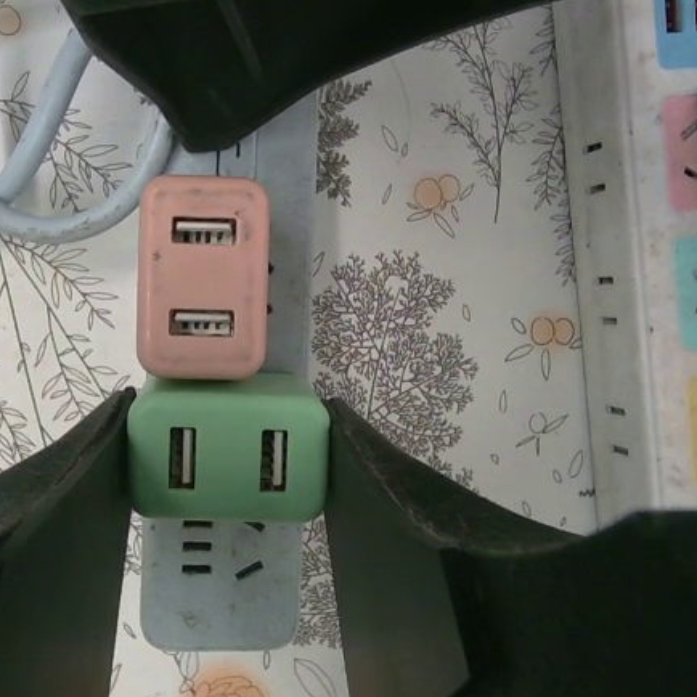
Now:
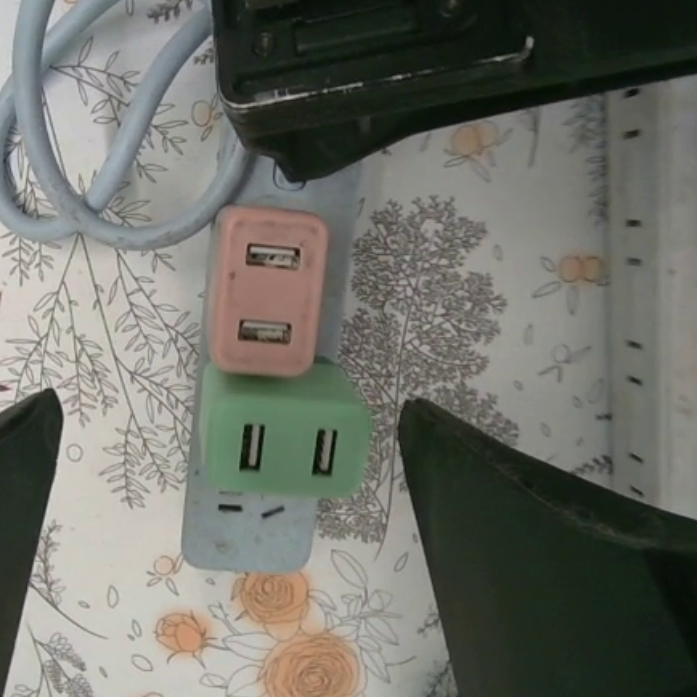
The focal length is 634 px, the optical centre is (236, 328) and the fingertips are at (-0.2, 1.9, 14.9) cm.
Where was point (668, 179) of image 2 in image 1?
[639, 232]
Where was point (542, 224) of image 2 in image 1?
[510, 283]
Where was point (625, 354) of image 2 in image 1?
[607, 421]
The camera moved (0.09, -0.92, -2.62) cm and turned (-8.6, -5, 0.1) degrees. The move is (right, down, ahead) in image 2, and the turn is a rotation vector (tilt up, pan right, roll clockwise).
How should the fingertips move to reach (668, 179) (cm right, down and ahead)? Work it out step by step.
Match in image 1: (639, 232)
Lens distortion: small
Without the rotation = (639, 232) rotated by (8.6, 5, -0.1) degrees = (738, 121)
Shift in x = 738 - 668 = 70 px
Pixels from centre = 738 - 236 = 502 px
Depth = (focal length · move right - pixels from centre · move ahead) / shift = (634 · 0.09 - 502 · (-2.62)) / 70 = (57.06 - (-1315.24)) / 70 = 1372.3 / 70 = 19.6 cm
Right of the camera ≈ 13.5 cm
Down from the camera ≈ -4.7 cm
From the fingertips = (right, down, depth) - fingertips = (13.5, -4.7, 19.6) - (-0.2, 1.9, 14.9) = (13.7, -6.6, 4.7) cm
Would the fingertips close on that exact spot? no
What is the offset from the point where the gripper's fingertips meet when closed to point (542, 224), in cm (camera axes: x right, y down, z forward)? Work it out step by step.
Match in image 1: (510, 283)
Lens distortion: small
Without the rotation = (510, 283) rotated by (8.6, 5, -0.1) degrees = (586, 181)
Shift in x = 586 - 542 = 44 px
Pixels from centre = 586 - 236 = 350 px
Depth = (focal length · move right - pixels from centre · move ahead) / shift = (634 · 0.09 - 350 · (-2.62)) / 44 = (57.06 - (-917)) / 44 = 974.06 / 44 = 22.1 cm
Right of the camera ≈ 10.8 cm
Down from the camera ≈ -3.7 cm
From the fingertips = (right, down, depth) - fingertips = (10.8, -3.7, 22.1) - (-0.2, 1.9, 14.9) = (11.0, -5.6, 7.2) cm
Would the fingertips close on that exact spot? no
